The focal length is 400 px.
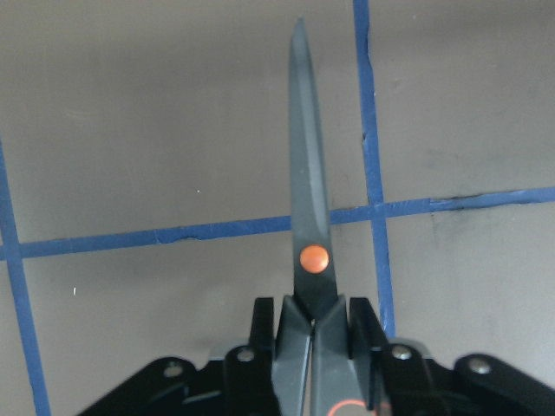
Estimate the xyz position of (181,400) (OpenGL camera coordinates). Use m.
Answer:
(-0.026, -0.050, -0.102)

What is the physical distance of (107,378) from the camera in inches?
10.69

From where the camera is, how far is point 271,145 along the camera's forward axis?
0.865ft

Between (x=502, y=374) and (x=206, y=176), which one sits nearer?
(x=502, y=374)

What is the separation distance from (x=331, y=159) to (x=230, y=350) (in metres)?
0.174

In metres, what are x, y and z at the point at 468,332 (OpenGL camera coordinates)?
(0.132, -0.088, -0.282)

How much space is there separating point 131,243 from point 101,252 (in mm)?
20

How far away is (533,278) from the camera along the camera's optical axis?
28.1 centimetres

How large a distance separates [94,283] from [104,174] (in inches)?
2.87

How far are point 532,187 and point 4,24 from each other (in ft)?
1.189

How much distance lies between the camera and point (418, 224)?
27.5cm

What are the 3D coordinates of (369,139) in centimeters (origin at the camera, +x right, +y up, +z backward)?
(5.9, 4.5, -26.7)

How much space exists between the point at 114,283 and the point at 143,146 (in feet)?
0.307

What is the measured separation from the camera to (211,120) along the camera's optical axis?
261mm

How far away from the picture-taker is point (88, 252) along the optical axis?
0.264 meters

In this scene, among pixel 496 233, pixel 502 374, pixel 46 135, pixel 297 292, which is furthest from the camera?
pixel 496 233

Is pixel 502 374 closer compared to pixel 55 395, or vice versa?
pixel 502 374

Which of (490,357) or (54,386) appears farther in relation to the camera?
(54,386)

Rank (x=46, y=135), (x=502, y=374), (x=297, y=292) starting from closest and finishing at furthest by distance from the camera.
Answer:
(x=502, y=374), (x=297, y=292), (x=46, y=135)

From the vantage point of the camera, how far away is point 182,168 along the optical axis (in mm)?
262

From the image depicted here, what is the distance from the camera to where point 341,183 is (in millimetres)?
269

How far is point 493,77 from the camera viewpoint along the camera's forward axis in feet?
0.884

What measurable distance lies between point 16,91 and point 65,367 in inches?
7.21
